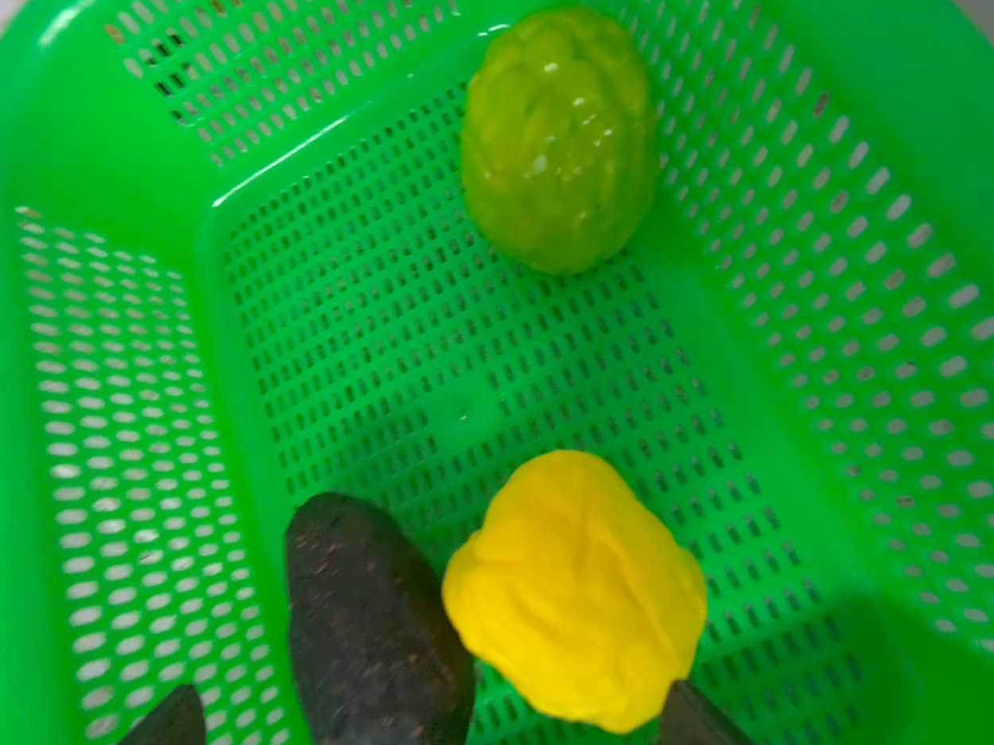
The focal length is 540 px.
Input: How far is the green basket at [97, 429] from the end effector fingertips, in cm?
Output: 15.4
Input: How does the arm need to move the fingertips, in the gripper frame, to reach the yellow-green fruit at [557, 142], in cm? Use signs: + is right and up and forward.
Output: [3.9, 8.1, 11.2]
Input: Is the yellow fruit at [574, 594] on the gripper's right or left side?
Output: right
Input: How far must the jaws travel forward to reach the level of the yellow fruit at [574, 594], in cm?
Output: 3.6
